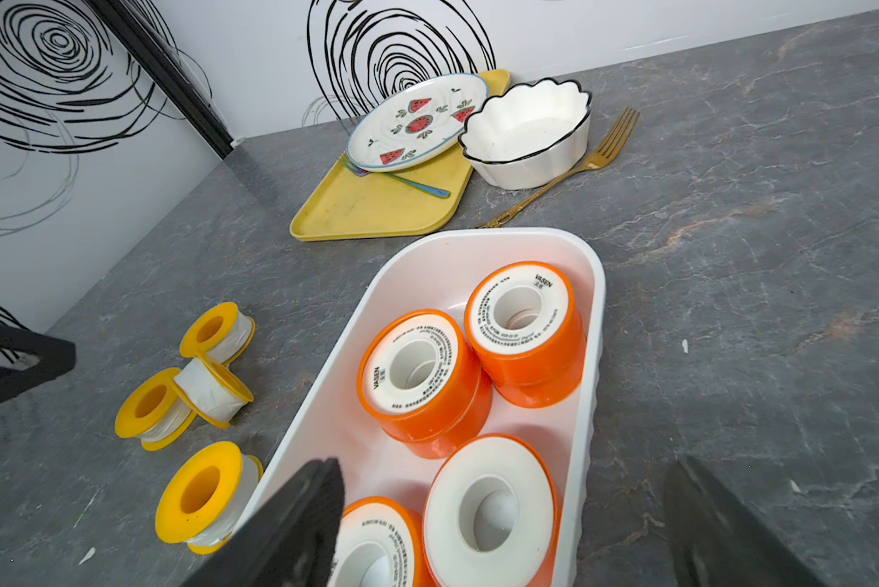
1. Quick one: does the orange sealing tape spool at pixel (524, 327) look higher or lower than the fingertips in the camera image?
Higher.
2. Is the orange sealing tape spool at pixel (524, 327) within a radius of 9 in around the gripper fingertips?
Yes.
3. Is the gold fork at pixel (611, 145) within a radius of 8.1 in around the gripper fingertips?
No.
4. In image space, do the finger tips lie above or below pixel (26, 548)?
Above.
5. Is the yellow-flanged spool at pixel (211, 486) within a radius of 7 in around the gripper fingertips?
No.
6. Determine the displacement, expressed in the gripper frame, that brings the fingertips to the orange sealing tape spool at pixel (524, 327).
Right by 0.4 in / down by 2.5 in / forward by 5.2 in.
